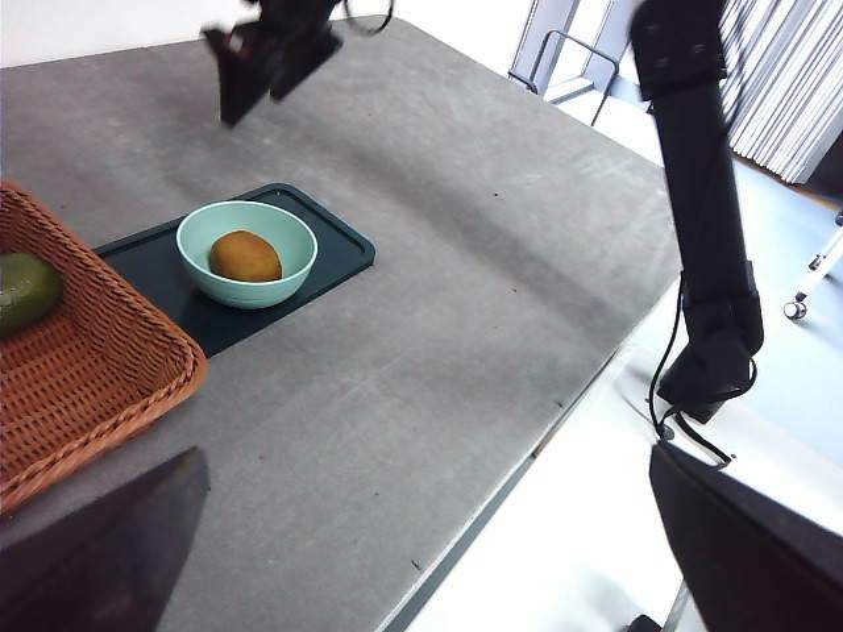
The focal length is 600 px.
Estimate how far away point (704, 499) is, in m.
0.100
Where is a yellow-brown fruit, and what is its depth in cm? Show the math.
Location: (244, 254)
Edges: (210, 256), (278, 256)
Size in the image = 278 - 210 = 68 px
Physical size ~ 6.1 cm
Depth = focal length * physical size / size in the image = 600 * 6.1 / 68 = 53.8 cm
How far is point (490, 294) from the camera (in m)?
0.674
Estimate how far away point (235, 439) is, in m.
0.464
